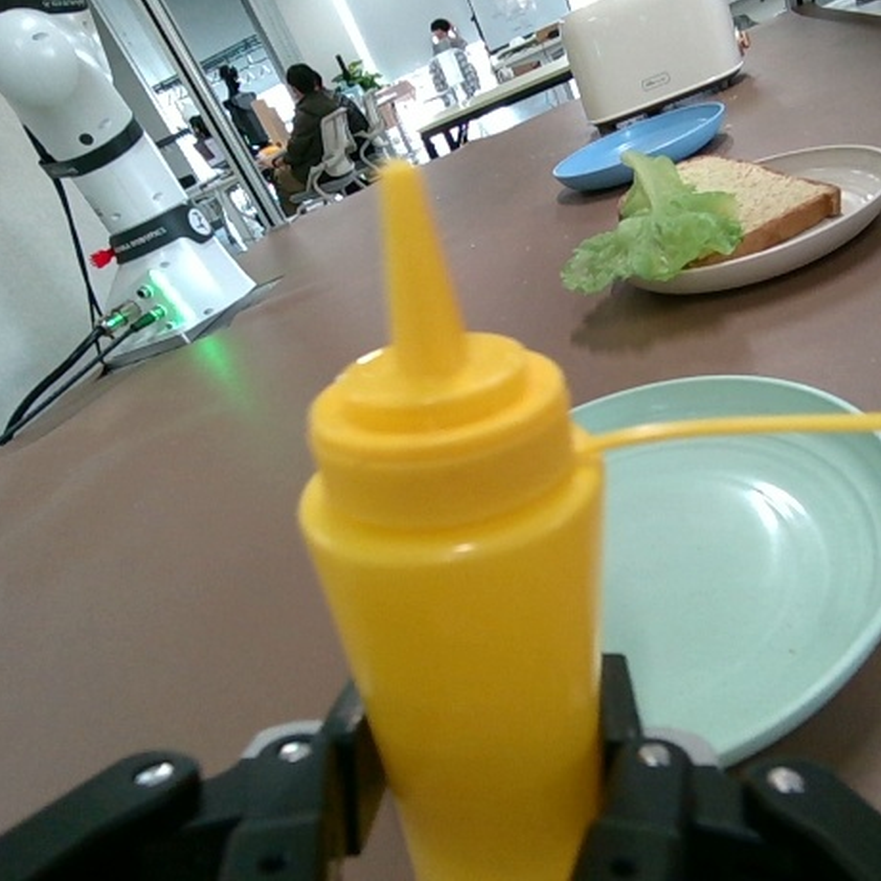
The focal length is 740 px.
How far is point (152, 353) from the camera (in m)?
0.96
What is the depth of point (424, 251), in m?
0.09
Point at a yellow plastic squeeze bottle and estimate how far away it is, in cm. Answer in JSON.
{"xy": [452, 498], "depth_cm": 9.4}
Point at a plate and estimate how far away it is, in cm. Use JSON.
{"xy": [759, 554], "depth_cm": 25.6}
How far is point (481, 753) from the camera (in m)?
0.11
